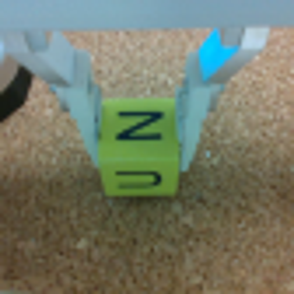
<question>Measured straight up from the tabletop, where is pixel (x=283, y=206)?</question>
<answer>0.000 m.</answer>
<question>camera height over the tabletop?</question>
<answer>0.168 m.</answer>
